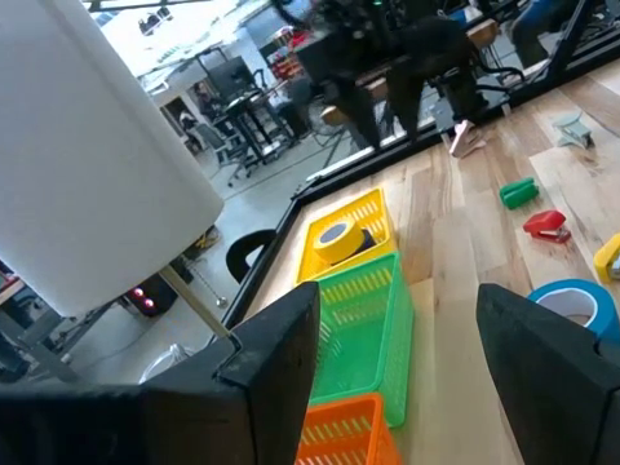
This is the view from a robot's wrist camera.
To drop the yellow stapler seen at (x=616, y=258) out of the shot soonest, which way should the camera pan, left or right? -> left
Which side of the image centre is crowded by the red stapler seen at (x=544, y=225), right or left? -> right
